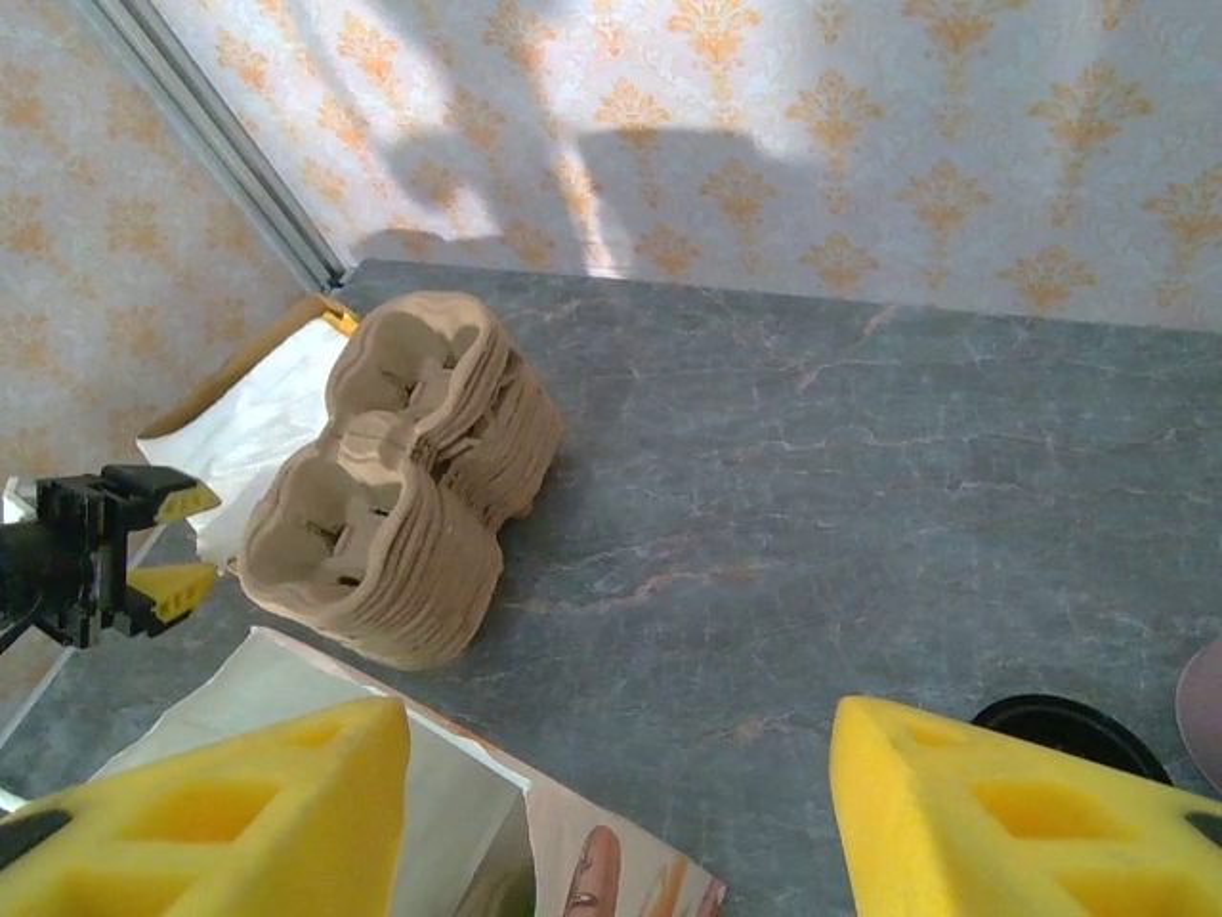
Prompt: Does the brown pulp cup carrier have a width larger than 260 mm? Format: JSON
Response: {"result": false}

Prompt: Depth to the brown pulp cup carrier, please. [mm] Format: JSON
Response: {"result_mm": 410}

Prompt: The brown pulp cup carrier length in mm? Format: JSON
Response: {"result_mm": 206}

